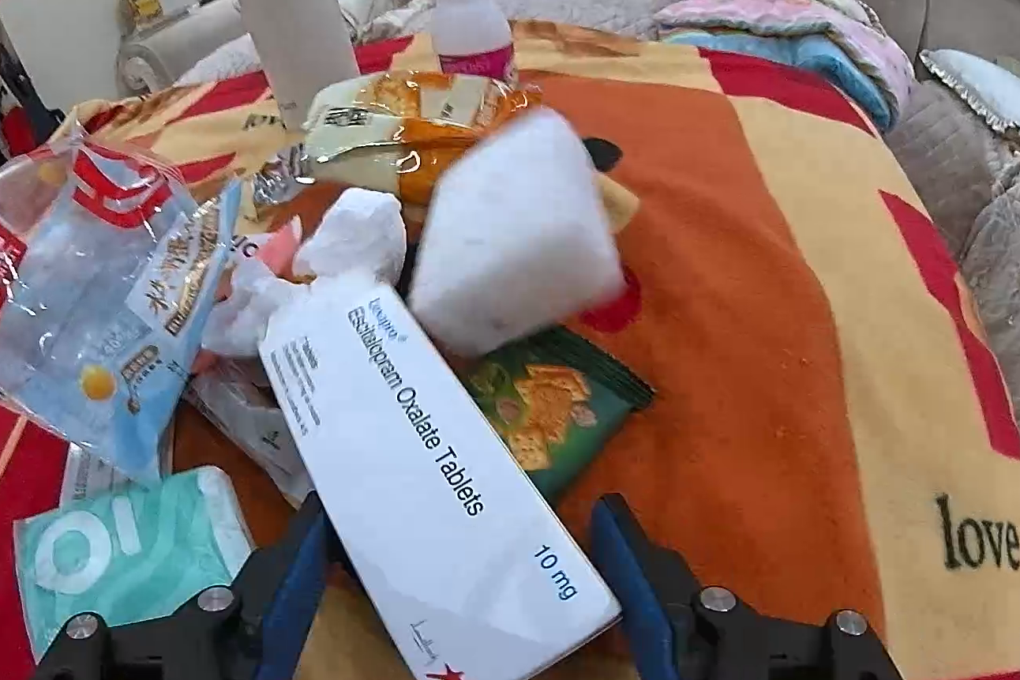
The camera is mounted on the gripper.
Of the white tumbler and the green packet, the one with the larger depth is the white tumbler.
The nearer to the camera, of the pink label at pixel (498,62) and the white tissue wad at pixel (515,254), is the white tissue wad.
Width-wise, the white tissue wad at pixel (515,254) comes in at 59 mm.
